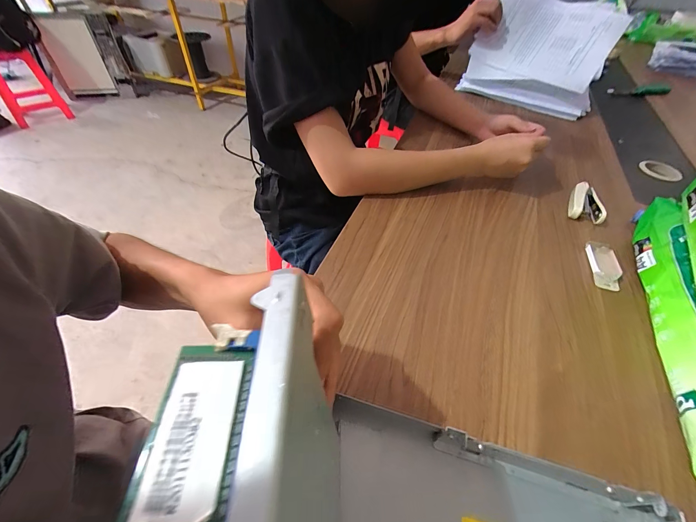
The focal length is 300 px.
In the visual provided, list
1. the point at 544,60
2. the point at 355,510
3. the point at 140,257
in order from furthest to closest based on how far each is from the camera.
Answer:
1. the point at 544,60
2. the point at 140,257
3. the point at 355,510

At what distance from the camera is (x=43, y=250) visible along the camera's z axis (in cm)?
21.8

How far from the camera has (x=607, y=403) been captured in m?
0.293

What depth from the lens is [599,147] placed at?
0.654m

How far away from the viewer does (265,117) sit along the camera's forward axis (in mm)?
481

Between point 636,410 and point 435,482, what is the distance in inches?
8.44

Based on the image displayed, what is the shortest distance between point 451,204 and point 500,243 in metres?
0.099

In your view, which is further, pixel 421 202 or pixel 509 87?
pixel 509 87

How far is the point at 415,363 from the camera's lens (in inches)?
12.16

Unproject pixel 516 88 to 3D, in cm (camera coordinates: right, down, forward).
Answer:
(47.3, -48.4, 85.2)

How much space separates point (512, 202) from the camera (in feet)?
1.661

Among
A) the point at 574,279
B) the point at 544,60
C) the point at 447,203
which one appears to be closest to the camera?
the point at 574,279

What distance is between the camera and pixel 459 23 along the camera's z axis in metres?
0.858

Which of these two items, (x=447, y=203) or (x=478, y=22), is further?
(x=478, y=22)

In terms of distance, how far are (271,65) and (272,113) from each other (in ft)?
0.218

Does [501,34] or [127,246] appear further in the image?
[501,34]

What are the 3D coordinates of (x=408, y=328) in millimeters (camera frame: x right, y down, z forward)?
(67, 75, 336)

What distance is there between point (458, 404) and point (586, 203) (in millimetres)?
422

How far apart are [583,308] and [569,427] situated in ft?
0.504

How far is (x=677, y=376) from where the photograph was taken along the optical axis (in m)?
0.294

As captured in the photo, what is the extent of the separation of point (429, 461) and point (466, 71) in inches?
38.32

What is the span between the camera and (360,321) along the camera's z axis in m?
0.338

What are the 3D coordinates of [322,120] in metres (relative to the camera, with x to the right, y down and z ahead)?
(-0.037, -0.203, 0.439)
